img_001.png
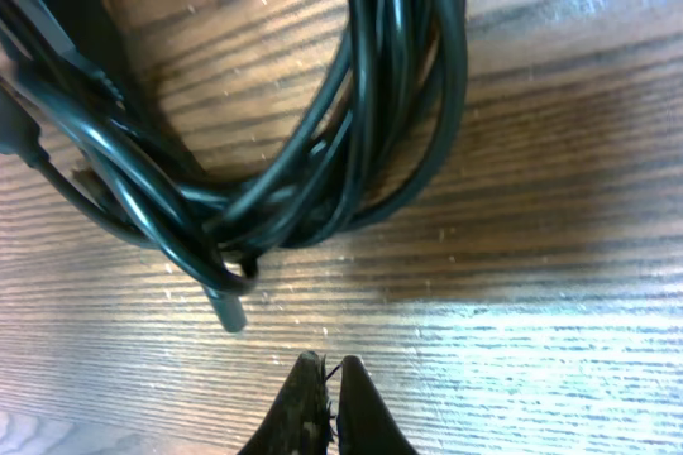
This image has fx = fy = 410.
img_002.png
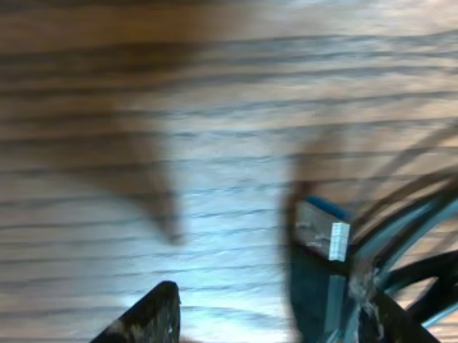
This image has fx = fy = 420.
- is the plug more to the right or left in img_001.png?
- Left.
